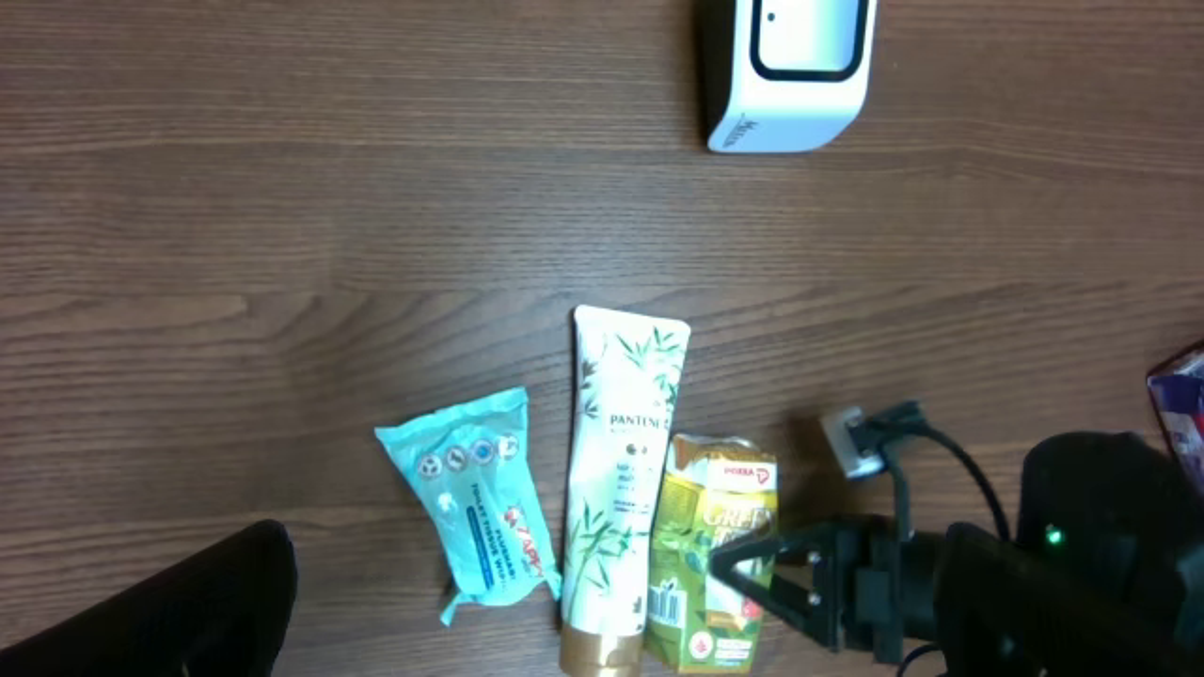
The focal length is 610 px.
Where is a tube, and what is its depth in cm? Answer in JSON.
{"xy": [629, 345], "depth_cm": 37.4}
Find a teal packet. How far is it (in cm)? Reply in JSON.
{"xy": [458, 450], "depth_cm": 34.2}
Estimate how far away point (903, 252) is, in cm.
44.1
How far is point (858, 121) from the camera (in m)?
0.44
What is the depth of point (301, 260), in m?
0.35
